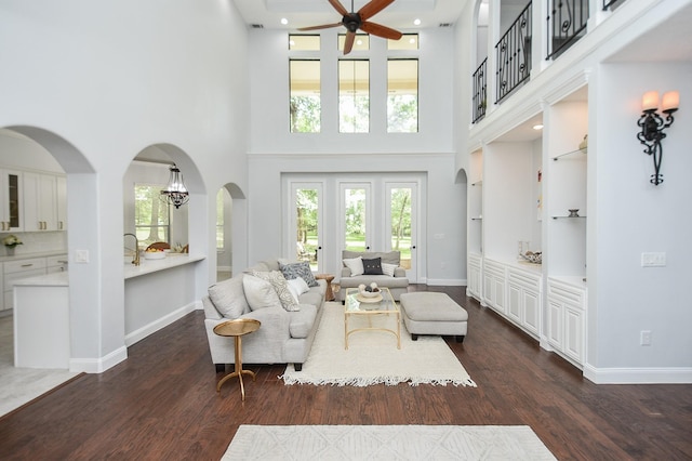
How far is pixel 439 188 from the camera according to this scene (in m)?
7.96

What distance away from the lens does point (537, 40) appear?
4.11 meters

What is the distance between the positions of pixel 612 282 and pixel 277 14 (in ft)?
25.6

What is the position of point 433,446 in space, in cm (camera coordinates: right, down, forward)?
(59, 145, 226)

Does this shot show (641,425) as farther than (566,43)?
No

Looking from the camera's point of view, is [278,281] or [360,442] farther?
[278,281]

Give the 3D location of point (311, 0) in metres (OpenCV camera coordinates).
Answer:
(-0.73, -4.91, 7.20)

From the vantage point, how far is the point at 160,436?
2398mm

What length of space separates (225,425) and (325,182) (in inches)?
251

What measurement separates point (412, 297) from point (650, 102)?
127 inches

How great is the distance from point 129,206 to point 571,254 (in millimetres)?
9036

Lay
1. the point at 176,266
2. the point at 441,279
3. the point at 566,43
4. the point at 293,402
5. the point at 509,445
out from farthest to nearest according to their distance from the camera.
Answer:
1. the point at 441,279
2. the point at 176,266
3. the point at 566,43
4. the point at 293,402
5. the point at 509,445

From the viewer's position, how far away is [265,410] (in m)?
2.71

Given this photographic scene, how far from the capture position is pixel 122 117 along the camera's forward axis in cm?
374

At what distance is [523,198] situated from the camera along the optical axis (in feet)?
18.8

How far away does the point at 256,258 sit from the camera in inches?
319

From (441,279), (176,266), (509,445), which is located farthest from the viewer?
(441,279)

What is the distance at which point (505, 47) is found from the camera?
525cm

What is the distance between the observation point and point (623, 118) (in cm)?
306

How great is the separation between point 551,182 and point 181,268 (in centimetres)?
537

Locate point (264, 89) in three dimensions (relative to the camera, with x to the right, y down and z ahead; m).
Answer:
(-1.95, -3.38, 8.05)

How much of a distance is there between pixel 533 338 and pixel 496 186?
2.57 m

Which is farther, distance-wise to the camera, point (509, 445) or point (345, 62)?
point (345, 62)
